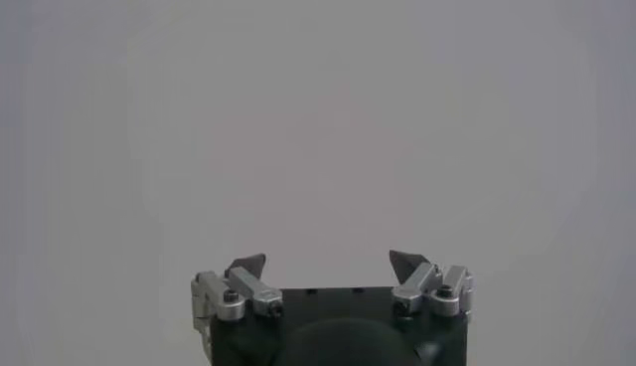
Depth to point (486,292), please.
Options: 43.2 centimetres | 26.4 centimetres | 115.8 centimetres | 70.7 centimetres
43.2 centimetres
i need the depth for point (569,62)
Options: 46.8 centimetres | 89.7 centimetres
46.8 centimetres
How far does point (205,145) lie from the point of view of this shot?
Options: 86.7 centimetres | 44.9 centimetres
44.9 centimetres
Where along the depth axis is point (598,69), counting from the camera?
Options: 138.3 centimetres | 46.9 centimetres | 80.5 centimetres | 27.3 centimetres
46.9 centimetres
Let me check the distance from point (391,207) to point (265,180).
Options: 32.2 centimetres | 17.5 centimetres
17.5 centimetres
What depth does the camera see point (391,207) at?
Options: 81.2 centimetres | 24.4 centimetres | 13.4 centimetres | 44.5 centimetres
44.5 centimetres
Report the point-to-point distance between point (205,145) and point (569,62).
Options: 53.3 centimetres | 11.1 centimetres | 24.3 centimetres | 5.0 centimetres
53.3 centimetres
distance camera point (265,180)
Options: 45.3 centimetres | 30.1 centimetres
45.3 centimetres
